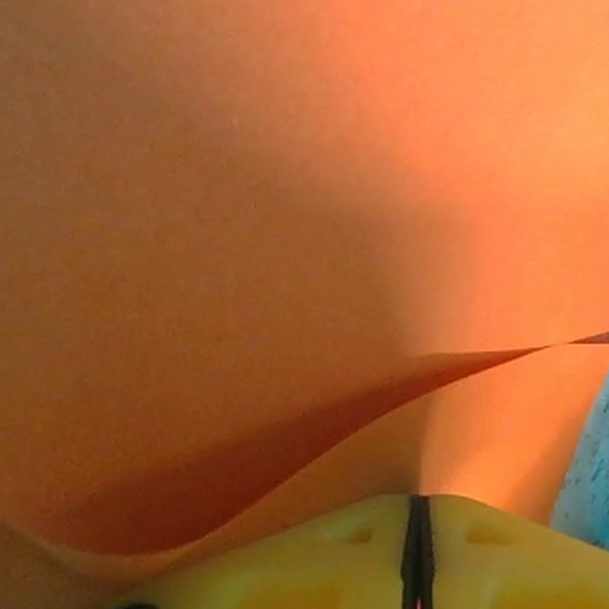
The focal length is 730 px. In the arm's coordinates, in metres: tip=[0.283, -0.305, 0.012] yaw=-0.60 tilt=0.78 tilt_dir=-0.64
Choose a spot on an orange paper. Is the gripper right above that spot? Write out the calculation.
Orange paper: pixel (292, 119)
Going straight down, the gripper lands at: (409, 522)
Error right in the image: about -0.014 m
Error up in the image: about 0.056 m
Image right, in the arm's axes = (cos(yaw), sin(yaw)) = (cos(-0.60), sin(-0.60)) = (0.825, -0.565)
Image up, in the arm's axes = (-sin(yaw), cos(yaw)) = (0.565, 0.825)
Move = error right * image right + error up * image up = -0.014 * (0.825, -0.565) + 0.056 * (0.565, 0.825) = (0.020, 0.054) m
New position = tip + move = (0.283, -0.305) + (0.020, 0.054) = (0.303, -0.251) m
Length of the move = sqrt(0.020^2 + 0.054^2) = 0.058 m
Lined up (within 0.02 m)? 0.058 >= 0.02, so no
